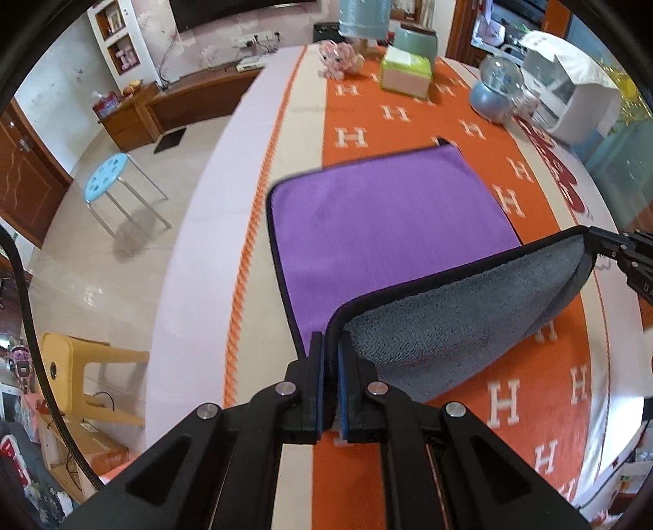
1. Range to the point at <255, 281>?
0.240 m
2. Tell me if the point at <393, 190> is beyond 0.2 m from the camera. Yes or no?
Yes
3. Which sits further from the lens, the point at <310, 111> or the point at <154, 230>?
The point at <154, 230>
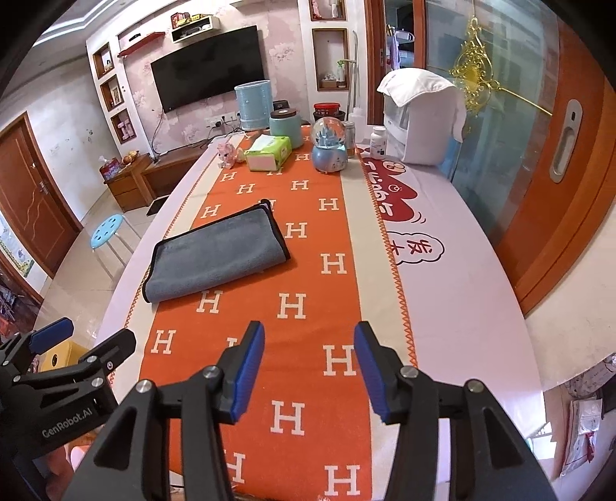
4. Range to the point at <307, 187>?
0.584 m
5. Tell me if the point at <153, 163> is beyond 1 m from the camera. Yes or no?
Yes
6. Which sits further from the lens, the point at <116, 182> or the point at <473, 101>?
The point at <116, 182>
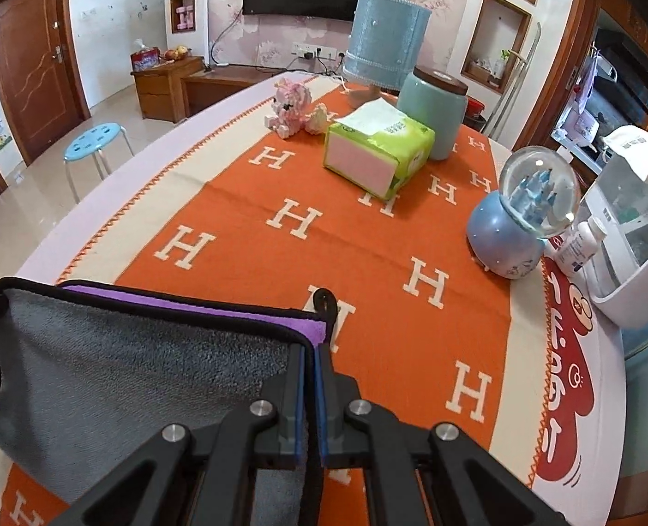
7. Range to the point at <447, 208>?
0.347 m
8. Tell me if the point at <341, 171> is beyond 0.55 m from the camera. Yes or no?
No
9. Which sits further from the lens, the point at <169, 391> or the point at <451, 194>?
The point at <451, 194>
